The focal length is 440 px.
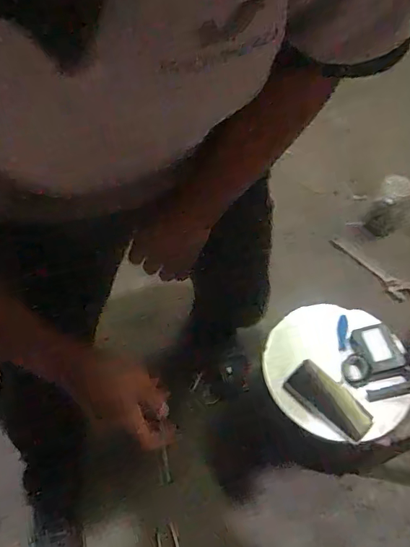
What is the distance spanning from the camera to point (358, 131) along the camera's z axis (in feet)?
4.533

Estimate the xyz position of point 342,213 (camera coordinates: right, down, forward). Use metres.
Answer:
(0.424, -0.175, 1.368)

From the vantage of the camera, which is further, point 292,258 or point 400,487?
point 292,258

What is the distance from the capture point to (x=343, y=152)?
4.570 feet

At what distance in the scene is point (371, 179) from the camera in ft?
4.451

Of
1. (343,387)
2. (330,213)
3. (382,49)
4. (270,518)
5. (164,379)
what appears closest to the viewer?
(382,49)

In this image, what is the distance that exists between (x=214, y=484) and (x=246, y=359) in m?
0.303

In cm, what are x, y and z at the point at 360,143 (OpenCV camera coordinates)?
(48.0, -39.2, 137.8)

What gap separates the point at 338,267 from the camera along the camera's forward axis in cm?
133.6

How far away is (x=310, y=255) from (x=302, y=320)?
498 mm

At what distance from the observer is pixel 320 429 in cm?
78.5

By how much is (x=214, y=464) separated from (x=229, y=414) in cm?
12.1

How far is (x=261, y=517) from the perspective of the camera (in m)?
0.919

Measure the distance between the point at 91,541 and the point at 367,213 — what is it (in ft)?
3.673

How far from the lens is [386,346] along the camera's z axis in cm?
83.7

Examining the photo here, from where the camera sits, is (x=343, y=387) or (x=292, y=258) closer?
(x=343, y=387)

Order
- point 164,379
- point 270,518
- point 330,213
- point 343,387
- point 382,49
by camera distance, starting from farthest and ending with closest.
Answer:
1. point 330,213
2. point 164,379
3. point 270,518
4. point 343,387
5. point 382,49

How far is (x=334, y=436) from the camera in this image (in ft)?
2.546

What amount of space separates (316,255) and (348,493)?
688mm

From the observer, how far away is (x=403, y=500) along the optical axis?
0.911 metres

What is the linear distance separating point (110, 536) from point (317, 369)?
0.526m

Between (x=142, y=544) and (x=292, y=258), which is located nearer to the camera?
(x=142, y=544)

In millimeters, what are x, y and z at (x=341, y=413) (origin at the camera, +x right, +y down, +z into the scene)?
(248, 257, 790)
